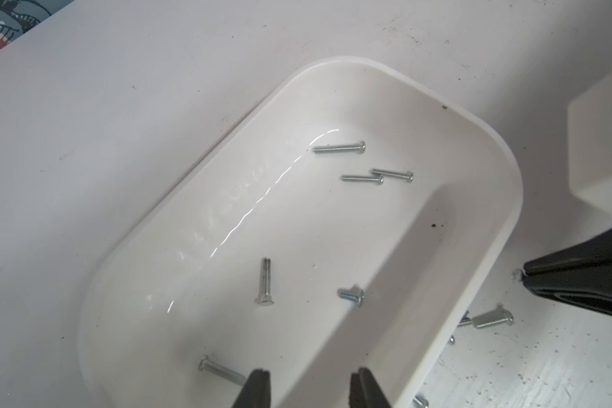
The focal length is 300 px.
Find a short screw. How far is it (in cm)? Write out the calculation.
Pixel: (358, 147)
Opposite edges: (313, 147), (365, 147)
Apparent size = 365 - 313 = 52 px
True size ≈ 4.5 cm
Distance = focal length · true size / apparent size = 300 · 4.5 / 52 = 26.0 cm
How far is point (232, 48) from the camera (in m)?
0.32
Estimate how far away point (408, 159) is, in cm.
25.1
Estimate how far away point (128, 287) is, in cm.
20.0
